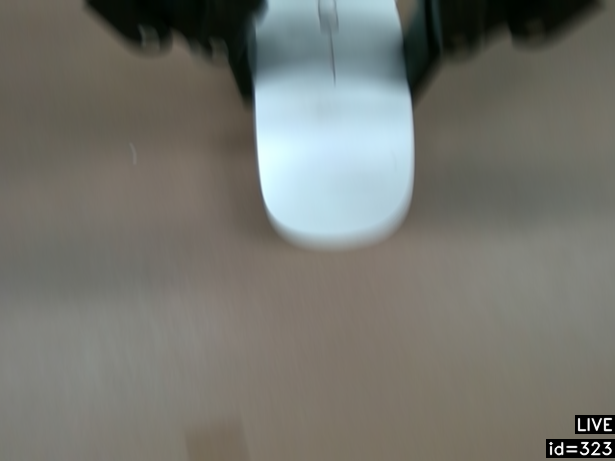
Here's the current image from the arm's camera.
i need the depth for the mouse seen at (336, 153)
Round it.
6 inches.
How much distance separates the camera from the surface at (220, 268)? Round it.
6 inches.
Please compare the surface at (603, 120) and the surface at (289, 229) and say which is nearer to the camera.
The surface at (289, 229).
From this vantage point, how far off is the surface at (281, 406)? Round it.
6 inches.
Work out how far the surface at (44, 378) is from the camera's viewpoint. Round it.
6 inches.
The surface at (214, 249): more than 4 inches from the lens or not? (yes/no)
Yes.
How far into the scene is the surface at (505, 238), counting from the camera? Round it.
6 inches.
